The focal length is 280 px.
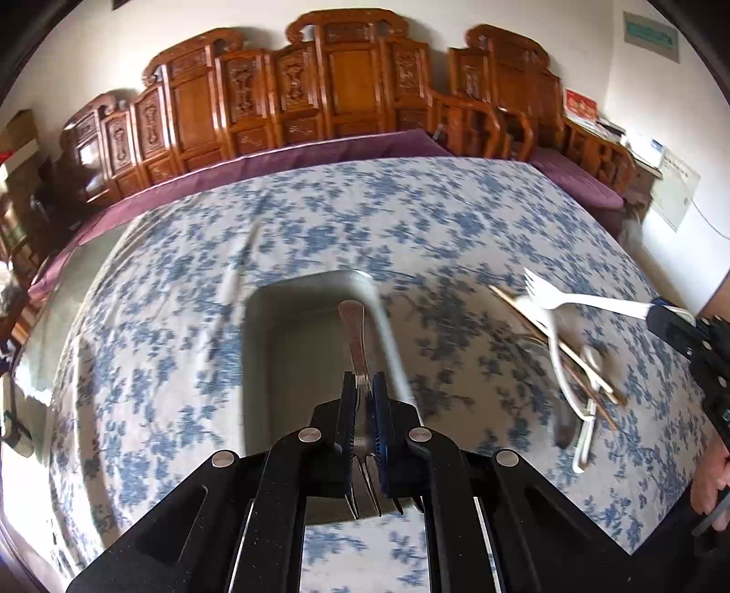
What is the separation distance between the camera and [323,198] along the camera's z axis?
46.5 cm

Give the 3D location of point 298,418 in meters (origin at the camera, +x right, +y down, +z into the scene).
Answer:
(-0.058, 0.095, 0.229)

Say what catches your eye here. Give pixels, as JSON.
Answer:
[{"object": "metal fork", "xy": [356, 338]}]

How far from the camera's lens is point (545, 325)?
25.6 cm

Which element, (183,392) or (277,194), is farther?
(277,194)

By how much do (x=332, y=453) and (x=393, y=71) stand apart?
1345 millimetres

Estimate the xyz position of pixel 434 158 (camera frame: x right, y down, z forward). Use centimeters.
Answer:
(16.6, -35.9, 58.2)

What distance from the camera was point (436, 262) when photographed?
1.146ft

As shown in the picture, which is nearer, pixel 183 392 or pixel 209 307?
pixel 183 392

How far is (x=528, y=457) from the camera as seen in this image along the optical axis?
194 mm

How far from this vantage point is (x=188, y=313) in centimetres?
30.9

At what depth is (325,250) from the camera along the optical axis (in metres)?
0.371

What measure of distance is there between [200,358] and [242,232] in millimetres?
231

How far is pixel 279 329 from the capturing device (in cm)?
28.5

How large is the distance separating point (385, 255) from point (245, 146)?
1.063m

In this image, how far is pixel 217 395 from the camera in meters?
0.242

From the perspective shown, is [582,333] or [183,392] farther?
[582,333]

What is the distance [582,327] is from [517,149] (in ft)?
2.408
